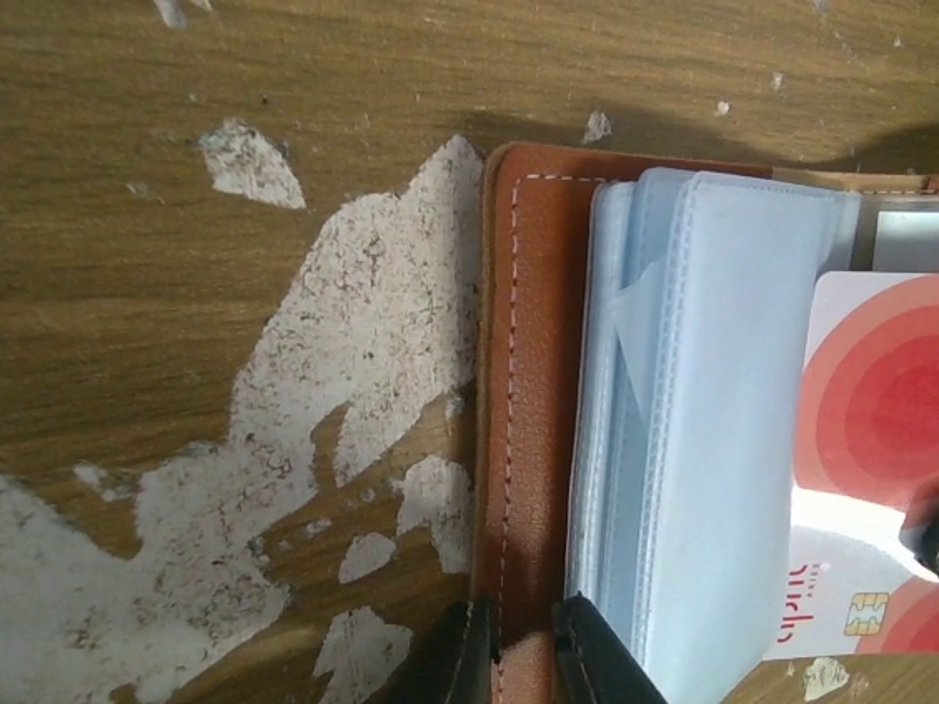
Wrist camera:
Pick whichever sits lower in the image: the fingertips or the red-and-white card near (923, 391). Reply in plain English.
In the image, the fingertips appear lower than the red-and-white card near (923, 391).

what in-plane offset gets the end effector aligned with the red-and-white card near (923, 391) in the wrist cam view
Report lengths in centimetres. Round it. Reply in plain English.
The move is 8cm to the right and 2cm up.

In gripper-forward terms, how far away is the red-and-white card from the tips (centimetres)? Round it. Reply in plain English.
Looks like 4cm.

